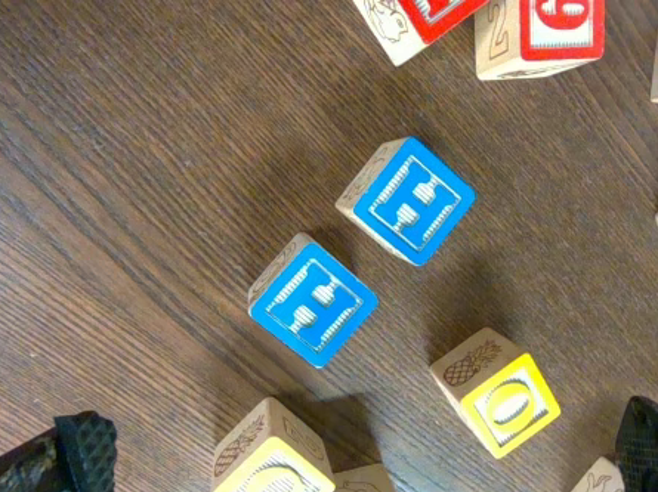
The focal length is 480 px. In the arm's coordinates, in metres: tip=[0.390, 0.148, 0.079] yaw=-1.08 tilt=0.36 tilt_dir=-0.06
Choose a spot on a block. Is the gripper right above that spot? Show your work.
Block: pixel (407, 200)
Where the gripper would land: (312, 347)
Gap right in the picture ≈ 0.029 m
Gap up in the picture ≈ 0.046 m
Picture right, in the arm's axes = (cos(yaw), sin(yaw)) = (cos(-1.08), sin(-1.08)) = (0.471, -0.882)
Picture up, in the arm's axes = (-sin(yaw), cos(yaw)) = (0.882, 0.471)
Move = gap right × picture right + gap up × picture up = 0.029 × (0.471, -0.882) + 0.046 × (0.882, 0.471) = (0.054, -0.004) m
New position = tip + move = (0.390, 0.148) + (0.054, -0.004) = (0.444, 0.144) m
Length of the move = √(0.054² + (-0.004)²) = 0.054 m
Lined up (within 0.02 m)? 0.054 ≥ 0.02, so no
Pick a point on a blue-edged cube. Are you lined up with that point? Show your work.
Blue-edged cube: pixel (312, 303)
Where the gripper would land: (312, 347)
Gap right in the picture ≈ -0.001 m
Gap up in the picture ≈ 0.014 m
Picture right, in the arm's axes = (cos(yaw), sin(yaw)) = (cos(-1.08), sin(-1.08)) = (0.471, -0.882)
Picture up, in the arm's axes = (-sin(yaw), cos(yaw)) = (0.882, 0.471)
Move = gap right × picture right + gap up × picture up = -0.001 × (0.471, -0.882) + 0.014 × (0.882, 0.471) = (0.012, 0.007) m
New position = tip + move = (0.390, 0.148) + (0.012, 0.007) = (0.402, 0.155) m
Length of the move = √(0.012² + 0.007²) = 0.014 m
Lined up (within 0.02 m)? 0.014 < 0.02, so yes
